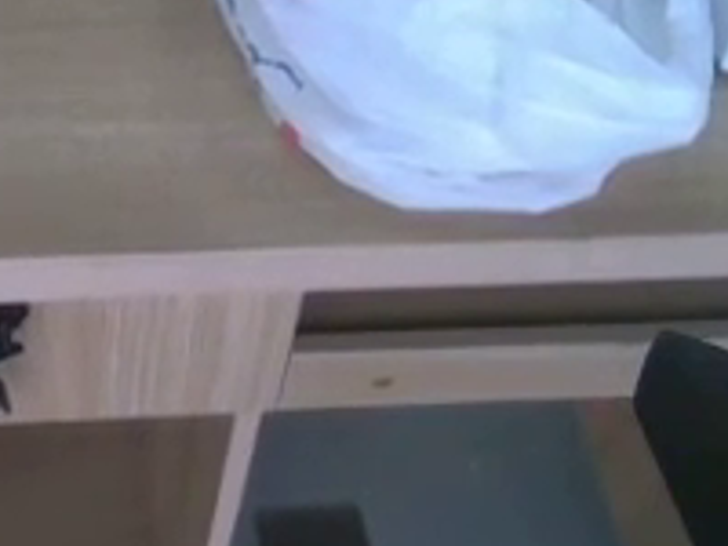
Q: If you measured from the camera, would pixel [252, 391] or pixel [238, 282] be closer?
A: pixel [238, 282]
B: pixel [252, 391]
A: A: pixel [238, 282]
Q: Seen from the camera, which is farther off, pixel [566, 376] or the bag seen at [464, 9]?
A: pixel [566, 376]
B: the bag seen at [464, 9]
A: A: pixel [566, 376]
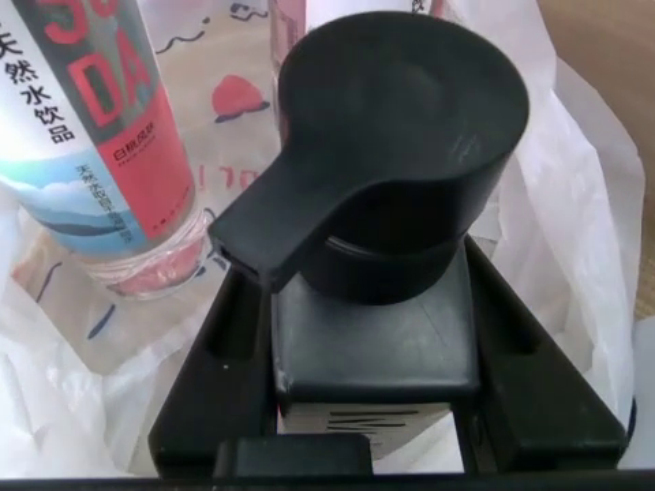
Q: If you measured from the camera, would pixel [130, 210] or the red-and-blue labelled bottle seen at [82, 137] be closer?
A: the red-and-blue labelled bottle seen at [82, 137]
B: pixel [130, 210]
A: A: the red-and-blue labelled bottle seen at [82, 137]
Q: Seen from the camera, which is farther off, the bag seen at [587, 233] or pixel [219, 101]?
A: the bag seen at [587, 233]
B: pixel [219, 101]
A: B: pixel [219, 101]
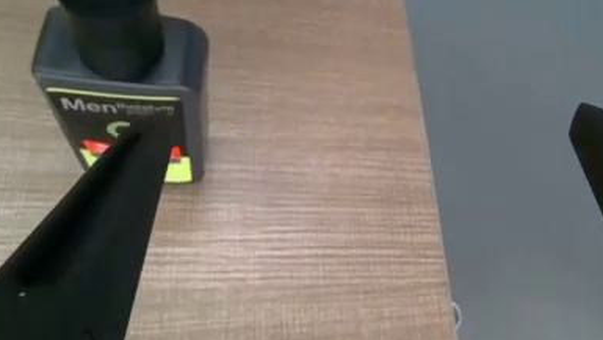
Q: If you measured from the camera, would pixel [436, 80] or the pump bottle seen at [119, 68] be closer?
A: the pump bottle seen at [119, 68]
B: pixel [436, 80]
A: A: the pump bottle seen at [119, 68]
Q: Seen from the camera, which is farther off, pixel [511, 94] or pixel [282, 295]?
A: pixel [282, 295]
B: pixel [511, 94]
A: B: pixel [511, 94]
